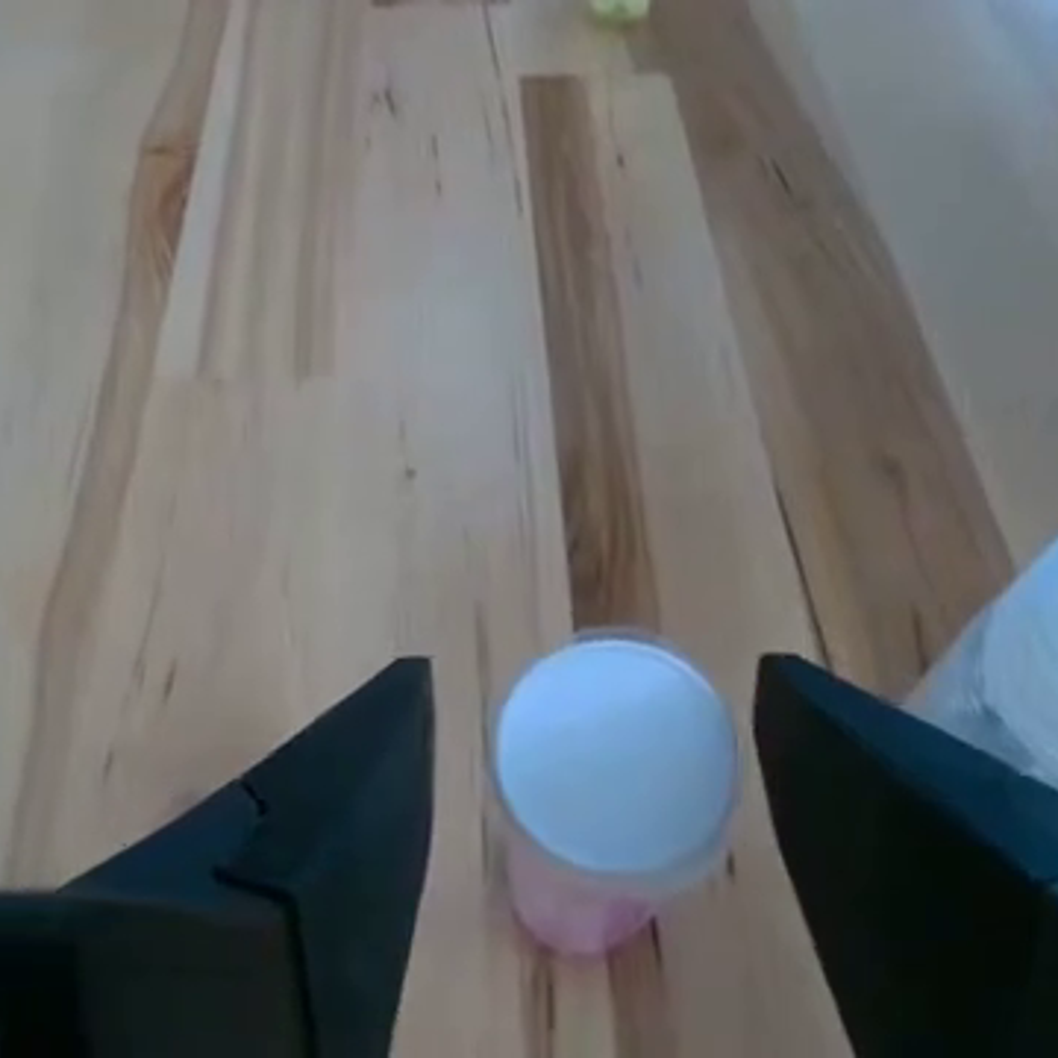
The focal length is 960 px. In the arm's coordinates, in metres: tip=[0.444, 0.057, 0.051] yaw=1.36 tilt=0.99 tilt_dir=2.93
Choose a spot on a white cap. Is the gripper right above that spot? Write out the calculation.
White cap: pixel (615, 745)
Where the gripper would land: (614, 696)
Offset right in the image ≈ -0.001 m
Offset up in the image ≈ -0.008 m
Image right, in the arm's axes = (cos(yaw), sin(yaw)) = (cos(1.36), sin(1.36)) = (0.209, 0.978)
Image up, in the arm's axes = (-sin(yaw), cos(yaw)) = (-0.978, 0.209)
Move = offset right · image right + offset up · image up = -0.001 · (0.209, 0.978) + (-0.008) · (-0.978, 0.209) = (0.008, -0.003) m
New position = tip + move = (0.444, 0.057) + (0.008, -0.003) = (0.452, 0.054) m
Distance to move = √(0.008² + (-0.003)²) = 0.009 m
Lined up (within 0.02 m)? 0.009 < 0.02, so yes
